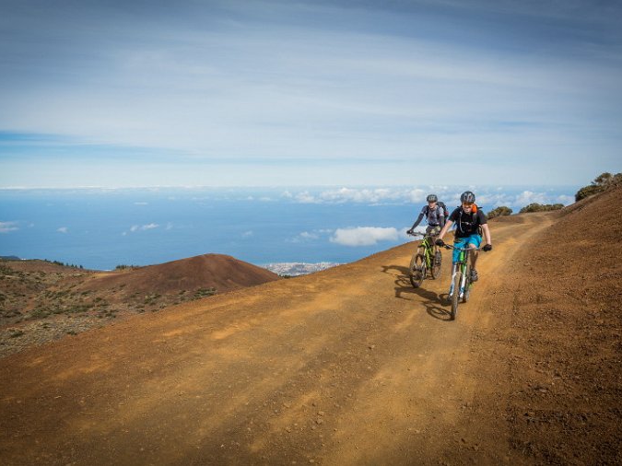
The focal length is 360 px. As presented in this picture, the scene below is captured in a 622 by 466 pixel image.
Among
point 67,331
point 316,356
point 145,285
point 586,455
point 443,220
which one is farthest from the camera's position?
point 145,285

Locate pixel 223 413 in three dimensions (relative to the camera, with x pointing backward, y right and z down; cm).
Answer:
(-593, -147, 305)

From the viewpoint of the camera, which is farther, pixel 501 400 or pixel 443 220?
pixel 443 220

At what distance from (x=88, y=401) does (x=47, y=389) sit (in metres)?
1.14

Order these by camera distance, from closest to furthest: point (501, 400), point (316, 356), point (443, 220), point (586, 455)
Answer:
point (586, 455) → point (501, 400) → point (316, 356) → point (443, 220)

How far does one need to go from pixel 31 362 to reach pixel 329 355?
667cm

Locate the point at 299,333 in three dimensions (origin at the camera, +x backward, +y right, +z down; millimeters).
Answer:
(-9266, -293, 2642)

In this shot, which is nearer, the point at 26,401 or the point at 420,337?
the point at 26,401

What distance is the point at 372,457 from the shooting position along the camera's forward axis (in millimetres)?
4986

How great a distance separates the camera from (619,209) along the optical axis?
71.0 feet

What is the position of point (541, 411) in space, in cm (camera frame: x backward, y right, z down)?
(-566, 361, 280)

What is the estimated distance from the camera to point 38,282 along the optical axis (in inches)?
1886

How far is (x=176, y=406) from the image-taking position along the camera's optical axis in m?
6.12

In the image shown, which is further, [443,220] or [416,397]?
[443,220]

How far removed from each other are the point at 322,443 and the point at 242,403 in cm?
168

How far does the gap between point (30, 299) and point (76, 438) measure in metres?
47.5

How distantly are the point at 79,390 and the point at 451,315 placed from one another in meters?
9.07

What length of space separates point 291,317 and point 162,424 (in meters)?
5.09

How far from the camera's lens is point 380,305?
1160 cm

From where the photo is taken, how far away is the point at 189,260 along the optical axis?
48661 mm

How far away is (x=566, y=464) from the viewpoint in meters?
4.48

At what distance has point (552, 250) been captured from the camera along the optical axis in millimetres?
18294

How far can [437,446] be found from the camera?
5156 mm
